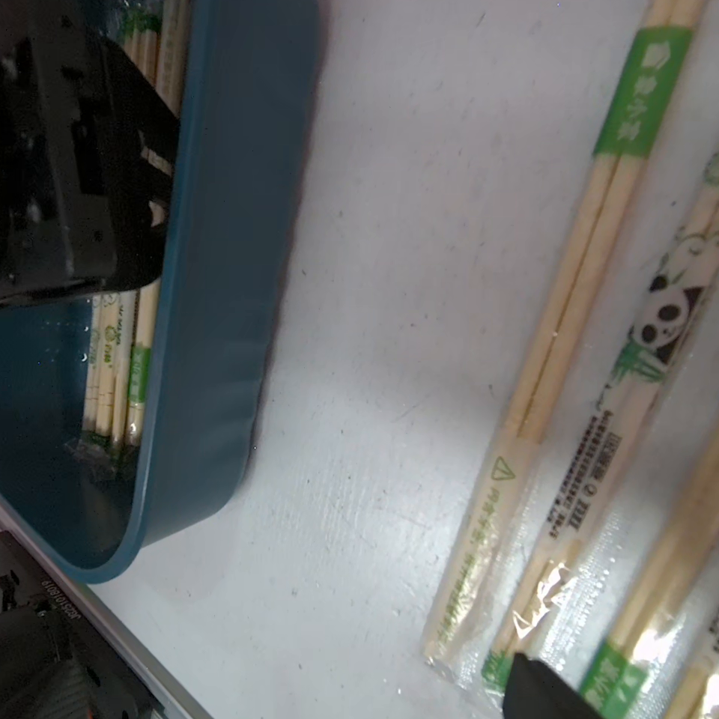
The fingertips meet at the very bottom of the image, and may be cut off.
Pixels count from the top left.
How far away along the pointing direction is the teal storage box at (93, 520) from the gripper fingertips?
4.6 inches
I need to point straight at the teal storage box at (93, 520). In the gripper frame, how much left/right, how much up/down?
left 3.8 inches, down 2.2 inches
